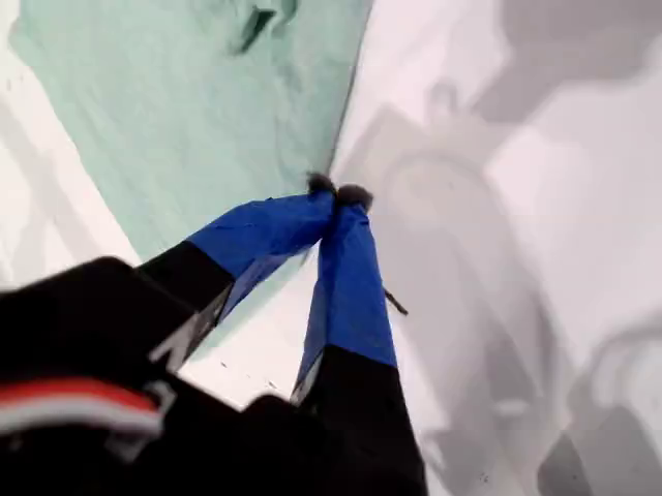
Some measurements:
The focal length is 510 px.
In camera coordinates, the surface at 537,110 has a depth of 8 inches.
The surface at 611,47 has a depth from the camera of 7 inches.
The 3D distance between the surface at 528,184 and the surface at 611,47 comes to 2 inches.
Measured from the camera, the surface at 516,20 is 8 inches away.
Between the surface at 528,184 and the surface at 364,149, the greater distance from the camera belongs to the surface at 364,149.
